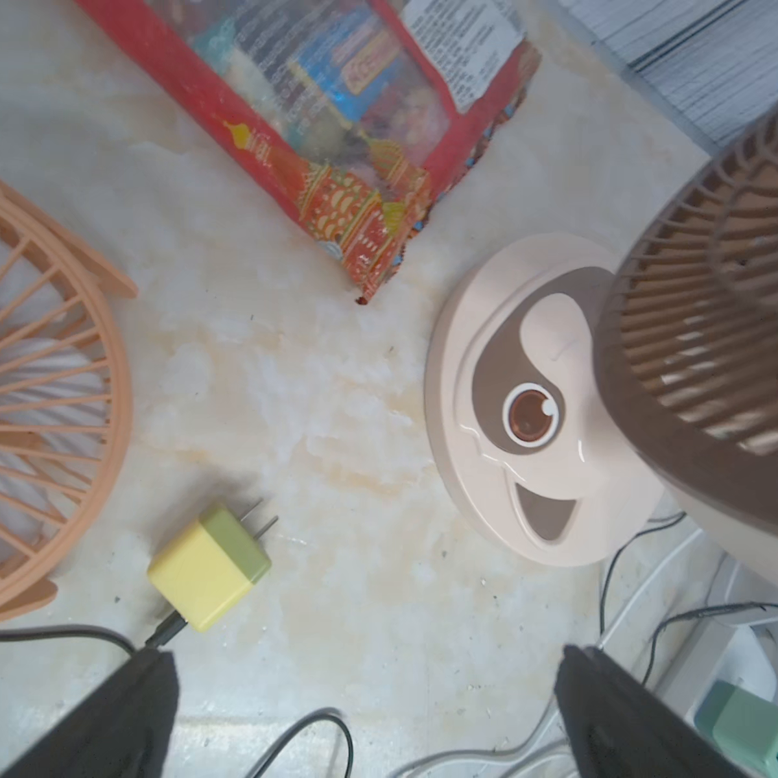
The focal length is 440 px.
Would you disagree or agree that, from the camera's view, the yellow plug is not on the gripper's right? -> agree
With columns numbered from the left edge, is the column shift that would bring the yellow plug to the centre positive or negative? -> positive
